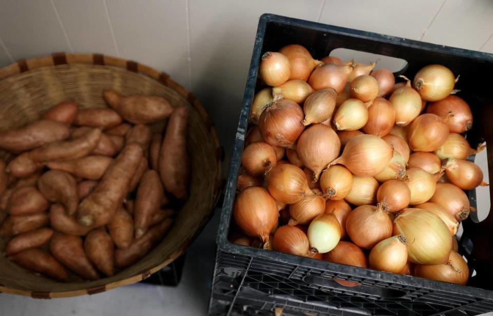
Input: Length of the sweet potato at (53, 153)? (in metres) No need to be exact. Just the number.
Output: 0.17
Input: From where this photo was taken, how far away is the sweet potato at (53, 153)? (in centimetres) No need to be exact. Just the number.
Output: 86
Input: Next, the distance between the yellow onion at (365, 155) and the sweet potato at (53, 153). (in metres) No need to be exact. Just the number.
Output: 0.54
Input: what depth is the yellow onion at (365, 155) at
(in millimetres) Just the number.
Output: 586
